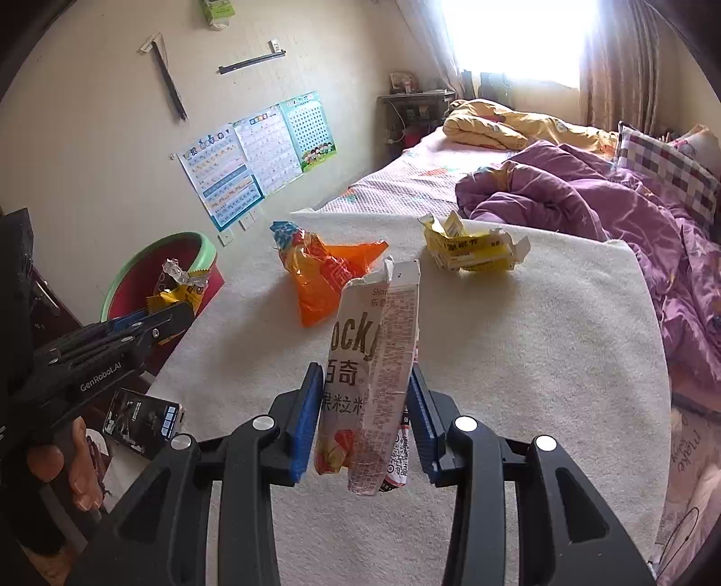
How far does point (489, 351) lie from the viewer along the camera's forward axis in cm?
21.0

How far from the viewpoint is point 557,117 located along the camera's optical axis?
1614mm

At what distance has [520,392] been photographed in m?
0.179

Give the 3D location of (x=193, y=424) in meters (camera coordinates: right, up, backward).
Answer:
(-0.167, -0.121, -0.220)

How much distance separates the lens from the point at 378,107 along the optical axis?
7.376 feet

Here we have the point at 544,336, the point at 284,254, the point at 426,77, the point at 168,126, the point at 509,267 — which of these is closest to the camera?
the point at 544,336

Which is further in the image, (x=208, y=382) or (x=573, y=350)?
(x=208, y=382)

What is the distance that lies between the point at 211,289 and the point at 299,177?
1803 mm

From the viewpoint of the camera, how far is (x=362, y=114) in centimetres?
212.9

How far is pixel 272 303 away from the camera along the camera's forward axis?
30.7 cm

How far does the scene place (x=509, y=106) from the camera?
178.3 cm

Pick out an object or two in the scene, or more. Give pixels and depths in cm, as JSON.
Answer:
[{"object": "torn white Pocky box", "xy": [374, 361], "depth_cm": 10.1}, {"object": "phone", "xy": [144, 417], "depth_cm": 22.2}]

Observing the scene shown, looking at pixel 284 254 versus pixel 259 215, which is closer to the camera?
pixel 284 254

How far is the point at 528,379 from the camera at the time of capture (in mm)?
184

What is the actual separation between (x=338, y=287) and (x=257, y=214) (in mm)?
1697

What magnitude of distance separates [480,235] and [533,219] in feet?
1.710

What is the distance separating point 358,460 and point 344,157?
2.475m

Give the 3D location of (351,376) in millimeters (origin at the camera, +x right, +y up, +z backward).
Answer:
(-4, -28, -103)
